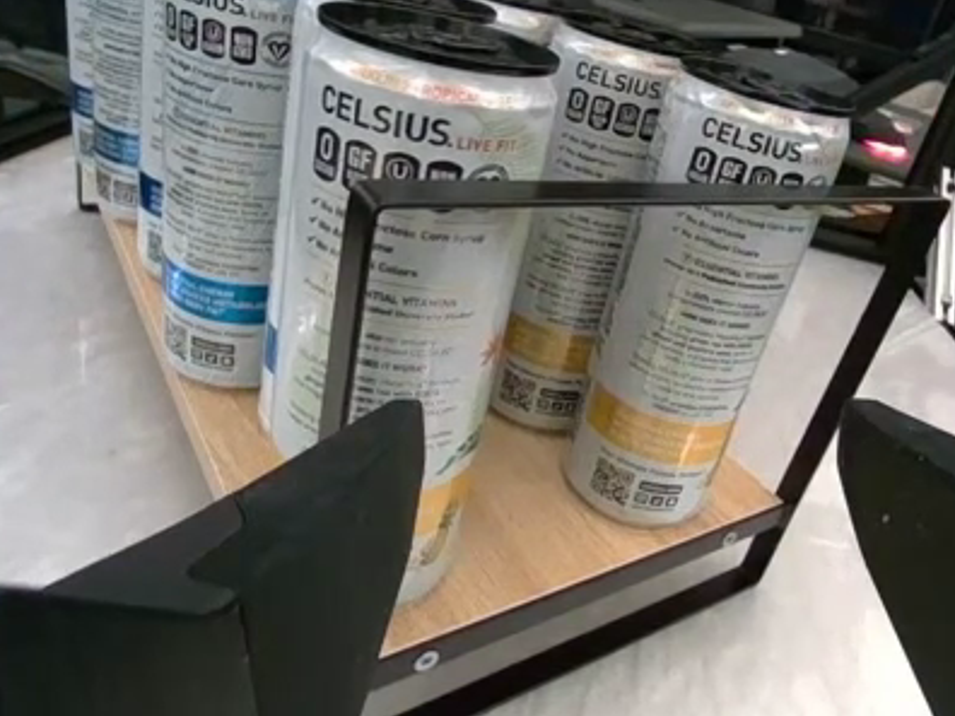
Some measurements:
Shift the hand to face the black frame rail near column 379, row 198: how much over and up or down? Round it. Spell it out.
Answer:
left by four centimetres; up by two centimetres
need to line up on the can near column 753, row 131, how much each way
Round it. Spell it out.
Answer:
right by four centimetres; up by two centimetres
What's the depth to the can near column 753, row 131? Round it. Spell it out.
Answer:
twenty-one centimetres
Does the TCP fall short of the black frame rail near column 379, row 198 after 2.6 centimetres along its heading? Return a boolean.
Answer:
true
